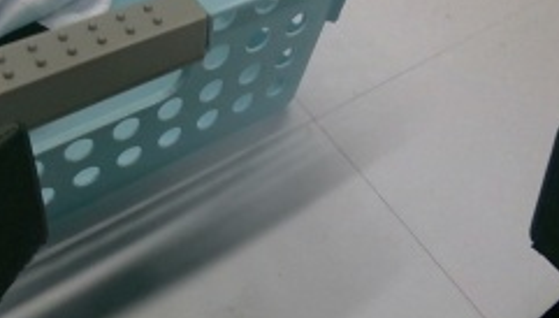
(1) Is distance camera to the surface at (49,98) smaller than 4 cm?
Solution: No
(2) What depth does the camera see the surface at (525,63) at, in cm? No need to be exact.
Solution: That's 24 cm.
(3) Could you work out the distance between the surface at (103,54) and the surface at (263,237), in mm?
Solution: approx 93 mm
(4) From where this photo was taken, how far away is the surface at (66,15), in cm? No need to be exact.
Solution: Its depth is about 18 cm.
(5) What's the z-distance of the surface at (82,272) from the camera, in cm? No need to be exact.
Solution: 16 cm from the camera.
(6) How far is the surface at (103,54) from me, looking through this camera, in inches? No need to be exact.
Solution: It's 4 in away.
